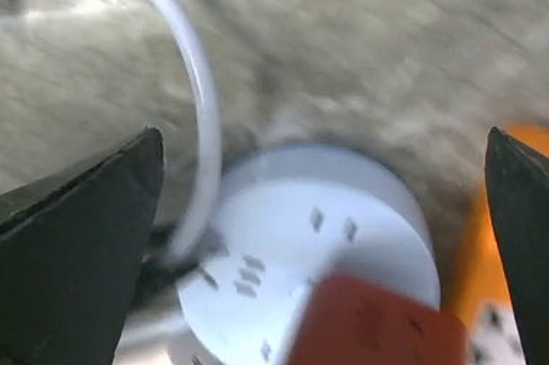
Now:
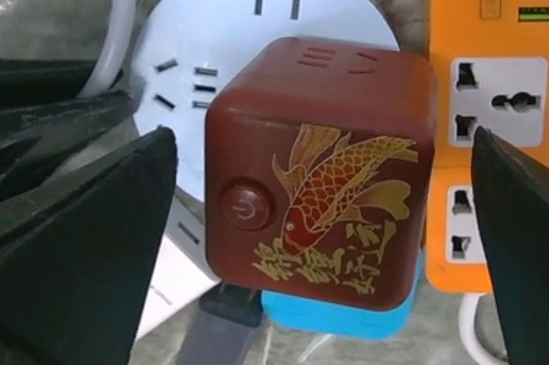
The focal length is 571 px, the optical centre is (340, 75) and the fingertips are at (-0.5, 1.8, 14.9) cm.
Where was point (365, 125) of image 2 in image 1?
out of view
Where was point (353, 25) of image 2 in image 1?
[402, 257]
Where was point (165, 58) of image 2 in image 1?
[221, 245]
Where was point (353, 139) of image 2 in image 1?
out of view
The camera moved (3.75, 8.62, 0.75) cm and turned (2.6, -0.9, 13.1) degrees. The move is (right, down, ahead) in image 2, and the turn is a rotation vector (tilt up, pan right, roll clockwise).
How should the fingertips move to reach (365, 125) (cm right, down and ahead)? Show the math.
Match in image 1: out of view, so can't triangulate
Estimated depth ≈ 13.2 cm
Right of the camera = (x - centre x) × depth / focal length = (365 - 340) × 13.2 / 571 = 0.6 cm
Down from the camera = (y - centre y) × depth / focal length = (125 - 75) × 13.2 / 571 = 1.2 cm
Offset = (right, down, depth) - fingertips = (0.6, 1.2, 13.2) - (-0.5, 1.8, 14.9) = (1.1, -0.6, -1.7) cm
Between the fingers? maybe
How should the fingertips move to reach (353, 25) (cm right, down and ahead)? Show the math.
Match in image 1: (402, 257)
Lens distortion: small
Without the rotation = (402, 257) rotated by (-2.6, 0.9, -13.1) degrees = (455, 266)
Disparity in y = 266 - 25 = 241 px
Pixels from centre = 266 - 75 = 191 px
Depth = (focal length × move down - pixels from centre × move ahead) / disparity = (571 × 8.62 - 191 × 0.75) / 241 = (4922.02 - 143.25) / 241 = 4778.77 / 241 = 19.8 cm
Right of the camera = (x - centre x) × depth / focal length = (353 - 340) × 19.8 / 571 = 0.5 cm
Down from the camera = (y - centre y) × depth / focal length = (25 - 75) × 19.8 / 571 = -1.7 cm
Offset = (right, down, depth) - fingertips = (0.5, -1.7, 19.8) - (-0.5, 1.8, 14.9) = (1.0, -3.5, 4.9) cm
Between the fingers? no
